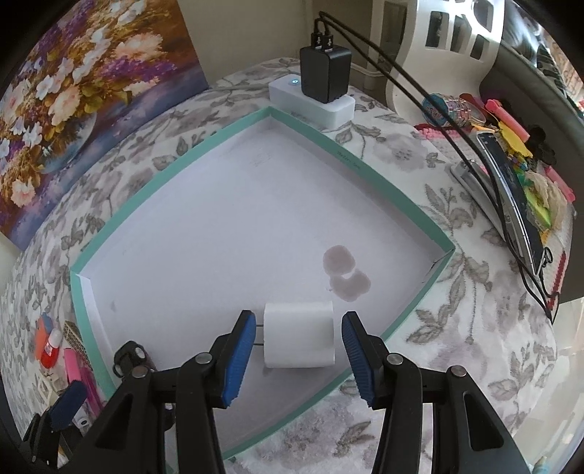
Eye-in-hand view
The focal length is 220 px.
The span of the white plug adapter near (x=299, y=334) from edge to edge is 41 millimetres.
Judging by eye, the white plug adapter near (x=299, y=334) is 125 millimetres from the camera.
